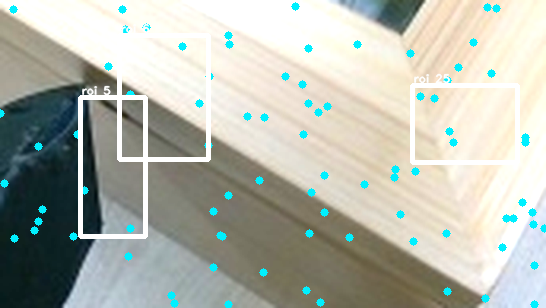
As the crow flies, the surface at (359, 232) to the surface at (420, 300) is 16 mm.
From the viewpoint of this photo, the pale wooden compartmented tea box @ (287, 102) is 91 mm away.
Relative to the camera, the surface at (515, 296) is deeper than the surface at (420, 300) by 62 mm.
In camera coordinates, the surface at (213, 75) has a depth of 92 mm.
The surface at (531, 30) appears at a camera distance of 94 mm.
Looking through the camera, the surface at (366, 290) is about 107 mm away.
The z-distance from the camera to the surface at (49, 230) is 83 mm.
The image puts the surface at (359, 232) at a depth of 89 mm.
